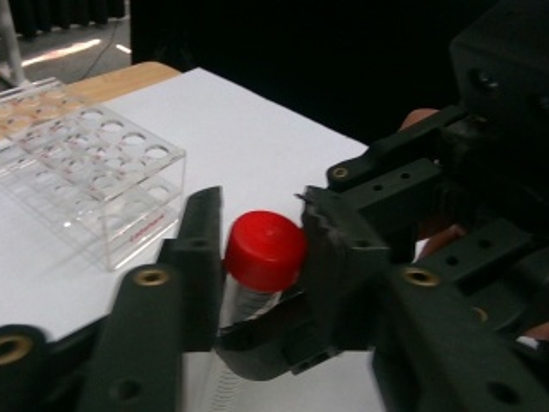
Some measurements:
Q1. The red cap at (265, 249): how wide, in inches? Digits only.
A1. 0.7

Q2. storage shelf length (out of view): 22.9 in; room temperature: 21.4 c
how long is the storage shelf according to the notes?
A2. the storage shelf is 22.9 in long.

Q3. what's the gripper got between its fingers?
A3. it's holding a clear tube with a red cap.

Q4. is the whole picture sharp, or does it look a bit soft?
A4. it looks a bit soft and grainy, especially on the parts closest to the camera.

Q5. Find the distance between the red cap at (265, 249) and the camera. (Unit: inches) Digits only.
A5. 3.6

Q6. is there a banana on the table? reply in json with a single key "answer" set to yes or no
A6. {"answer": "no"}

